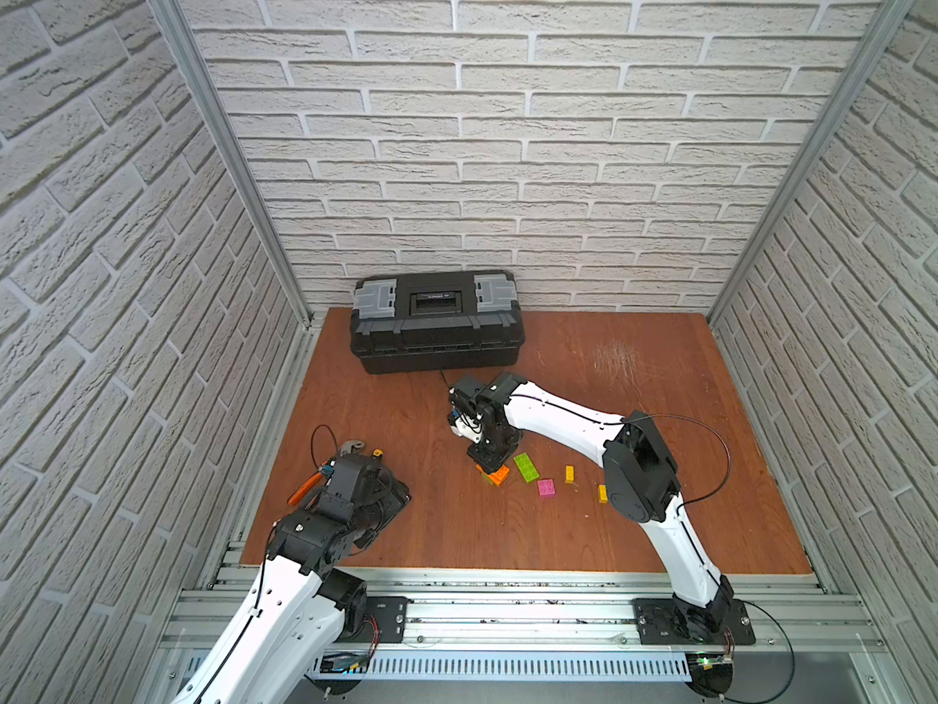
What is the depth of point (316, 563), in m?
0.508
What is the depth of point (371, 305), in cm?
100.2
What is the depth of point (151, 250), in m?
0.689
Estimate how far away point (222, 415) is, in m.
0.887
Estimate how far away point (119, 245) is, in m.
0.630
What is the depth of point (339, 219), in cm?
103.5
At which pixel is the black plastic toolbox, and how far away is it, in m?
(430, 323), 0.979 m
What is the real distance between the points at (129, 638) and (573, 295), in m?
1.153
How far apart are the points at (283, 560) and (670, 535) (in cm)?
50.1
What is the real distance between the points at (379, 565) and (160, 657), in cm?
37.4
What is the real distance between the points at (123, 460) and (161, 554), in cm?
19.9
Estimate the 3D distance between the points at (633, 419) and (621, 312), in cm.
75.0
